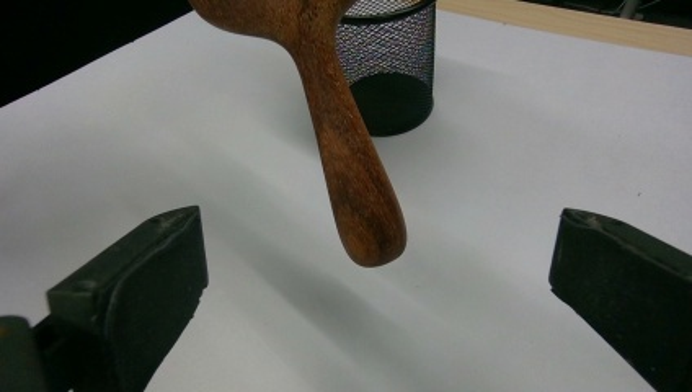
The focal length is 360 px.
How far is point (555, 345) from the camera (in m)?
0.174
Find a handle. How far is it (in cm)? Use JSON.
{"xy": [371, 226], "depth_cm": 14.9}
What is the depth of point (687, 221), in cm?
20.4
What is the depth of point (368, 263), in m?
0.157
